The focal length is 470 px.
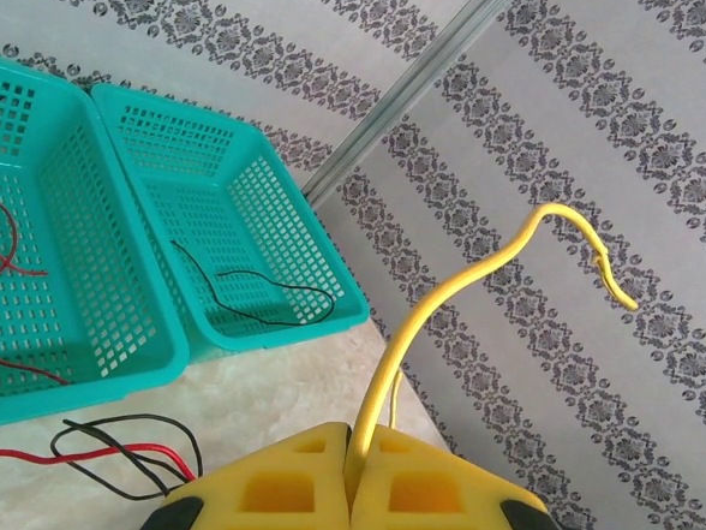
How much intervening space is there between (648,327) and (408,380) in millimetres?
387

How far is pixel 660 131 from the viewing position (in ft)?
2.046

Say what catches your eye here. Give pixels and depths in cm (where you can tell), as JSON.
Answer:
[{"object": "thin yellow flexible cable", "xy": [452, 290]}, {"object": "pale marbled bench", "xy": [283, 386], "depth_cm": 57.4}]

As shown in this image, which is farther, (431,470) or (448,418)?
(448,418)

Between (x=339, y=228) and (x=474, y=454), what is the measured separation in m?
0.477

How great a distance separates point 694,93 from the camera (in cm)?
60.2

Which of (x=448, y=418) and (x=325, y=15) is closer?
(x=325, y=15)

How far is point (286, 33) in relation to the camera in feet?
2.054

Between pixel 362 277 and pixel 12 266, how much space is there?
586mm

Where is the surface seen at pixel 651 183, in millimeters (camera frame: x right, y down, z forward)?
(398, -109, 631)

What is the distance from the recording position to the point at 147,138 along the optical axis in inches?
23.62

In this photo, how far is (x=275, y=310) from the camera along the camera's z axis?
0.644m

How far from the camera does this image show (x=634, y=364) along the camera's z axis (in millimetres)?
645

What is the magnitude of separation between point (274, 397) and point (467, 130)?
1.714 ft

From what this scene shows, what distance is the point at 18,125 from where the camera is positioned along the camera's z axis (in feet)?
1.567

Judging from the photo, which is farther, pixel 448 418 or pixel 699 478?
pixel 448 418

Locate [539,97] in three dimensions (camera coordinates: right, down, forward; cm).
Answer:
(28.1, -25.1, 71.4)

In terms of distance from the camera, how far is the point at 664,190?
62.2 cm
